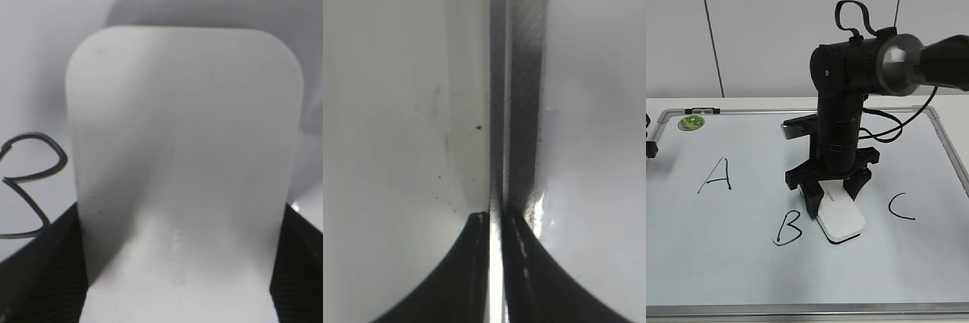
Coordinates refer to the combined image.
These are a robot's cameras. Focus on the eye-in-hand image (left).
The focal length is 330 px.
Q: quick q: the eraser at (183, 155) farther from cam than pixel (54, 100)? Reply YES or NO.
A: NO
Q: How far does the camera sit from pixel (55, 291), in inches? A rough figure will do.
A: 3 in
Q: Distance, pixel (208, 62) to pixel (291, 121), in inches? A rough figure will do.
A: 1 in
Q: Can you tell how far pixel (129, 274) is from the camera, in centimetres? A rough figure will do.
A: 11 cm
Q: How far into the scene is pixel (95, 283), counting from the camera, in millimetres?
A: 115 mm
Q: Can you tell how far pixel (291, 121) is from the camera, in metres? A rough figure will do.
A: 0.09 m
